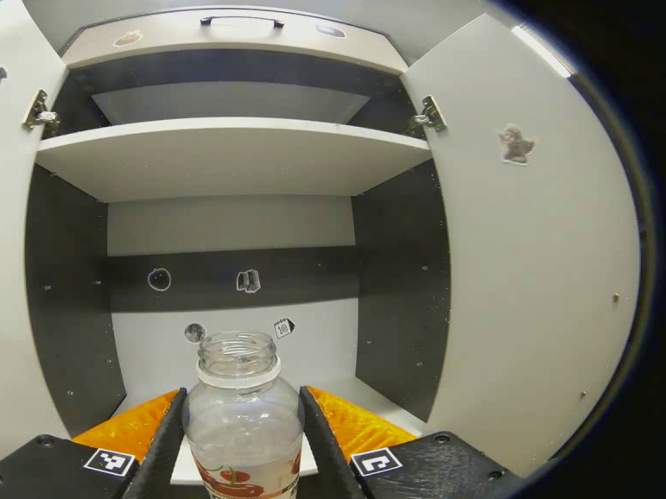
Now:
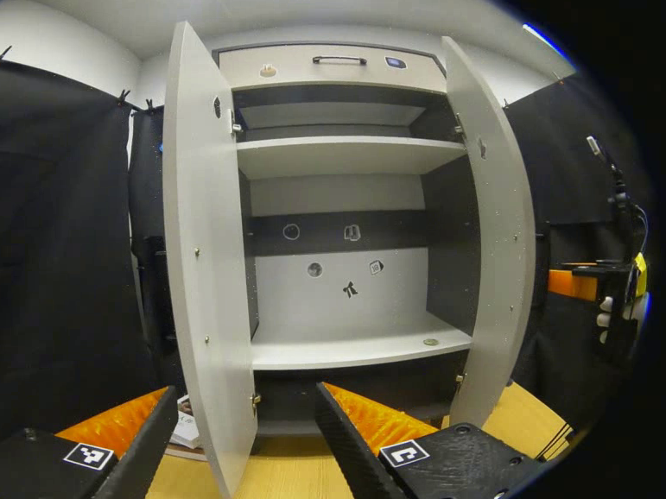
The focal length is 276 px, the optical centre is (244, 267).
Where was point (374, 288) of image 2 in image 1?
[281, 356]
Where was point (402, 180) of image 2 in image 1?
[324, 204]
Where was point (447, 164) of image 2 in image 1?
[395, 178]
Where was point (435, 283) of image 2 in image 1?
[372, 346]
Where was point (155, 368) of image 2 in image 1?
hidden
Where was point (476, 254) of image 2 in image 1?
[447, 317]
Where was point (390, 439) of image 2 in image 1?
on the gripper
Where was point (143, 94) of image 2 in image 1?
hidden
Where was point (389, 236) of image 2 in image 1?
[302, 285]
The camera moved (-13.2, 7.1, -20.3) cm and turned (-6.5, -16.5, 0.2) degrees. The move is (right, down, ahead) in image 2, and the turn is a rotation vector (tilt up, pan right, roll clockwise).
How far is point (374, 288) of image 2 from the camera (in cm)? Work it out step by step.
Match in image 1: (281, 356)
Lens distortion: too large to triangulate
Depth ≈ 66.6 cm
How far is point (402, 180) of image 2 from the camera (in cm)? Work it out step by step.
Match in image 1: (324, 204)
Lens distortion: too large to triangulate
Depth ≈ 62.3 cm
